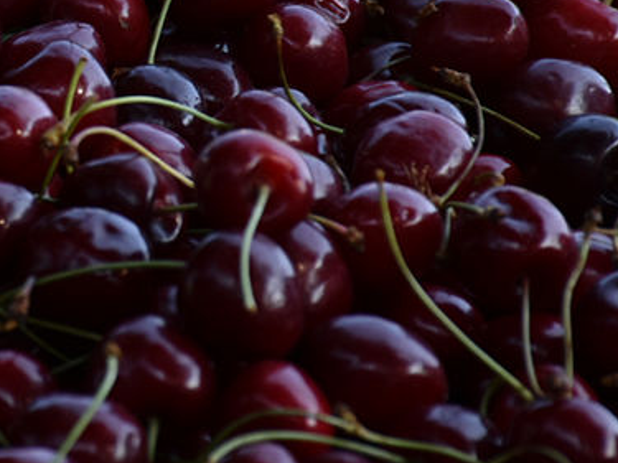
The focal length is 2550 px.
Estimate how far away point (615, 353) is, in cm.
44.4
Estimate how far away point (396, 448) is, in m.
0.431
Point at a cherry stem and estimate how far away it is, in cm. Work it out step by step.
Location: (435, 305)
Opposite edges: (378, 180), (528, 401)
Span in pixels = √((528 − 378)² + (401 − 180)²) = 267 px
Physical span ≈ 4.6 cm
Depth = focal length × physical span / span in pixels = 2550 × 4.6 / 267 = 43.9 cm
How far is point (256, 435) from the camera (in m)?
0.413
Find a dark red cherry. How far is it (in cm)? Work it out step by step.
Location: (374, 368)
Opposite edges: (305, 338), (445, 397)
Span in pixels = √((445 − 305)² + (397 − 338)²) = 152 px
Physical span ≈ 2.6 cm
Depth = focal length × physical span / span in pixels = 2550 × 2.6 / 152 = 43.6 cm
